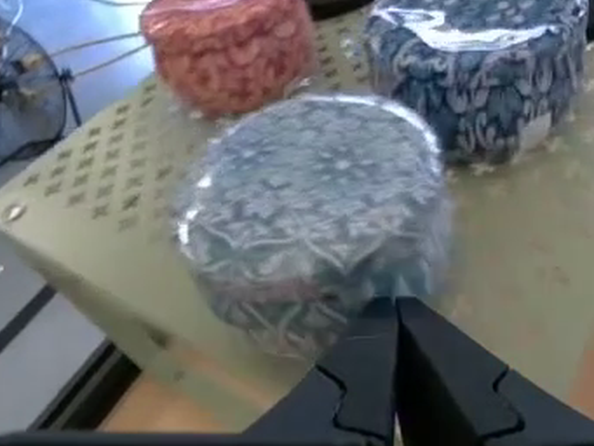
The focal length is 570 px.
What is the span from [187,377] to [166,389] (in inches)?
0.52

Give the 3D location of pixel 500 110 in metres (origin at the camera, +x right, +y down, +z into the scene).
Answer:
(0.053, -0.029, 0.143)

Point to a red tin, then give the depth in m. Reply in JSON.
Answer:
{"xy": [232, 32], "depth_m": 0.191}

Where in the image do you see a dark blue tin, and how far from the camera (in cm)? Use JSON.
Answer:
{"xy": [483, 53], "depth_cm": 13.5}

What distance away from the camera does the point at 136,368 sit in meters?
0.315

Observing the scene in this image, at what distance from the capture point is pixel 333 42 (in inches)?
9.59

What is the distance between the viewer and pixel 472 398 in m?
0.065

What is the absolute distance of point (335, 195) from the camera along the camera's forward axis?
111 millimetres

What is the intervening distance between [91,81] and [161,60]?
2640 millimetres

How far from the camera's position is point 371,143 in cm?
11.9

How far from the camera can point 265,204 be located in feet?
0.376

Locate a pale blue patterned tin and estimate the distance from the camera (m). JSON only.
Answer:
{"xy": [317, 218], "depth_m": 0.108}

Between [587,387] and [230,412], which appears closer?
[587,387]

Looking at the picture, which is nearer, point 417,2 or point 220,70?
point 417,2

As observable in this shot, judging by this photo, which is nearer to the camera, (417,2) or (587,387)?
(417,2)

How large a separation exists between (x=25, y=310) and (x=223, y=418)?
1551mm

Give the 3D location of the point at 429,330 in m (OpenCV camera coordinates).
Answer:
(0.021, 0.017, 0.087)

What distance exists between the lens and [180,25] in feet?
0.639

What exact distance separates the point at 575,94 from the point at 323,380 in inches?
4.76

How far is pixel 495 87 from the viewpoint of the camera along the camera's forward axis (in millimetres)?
138
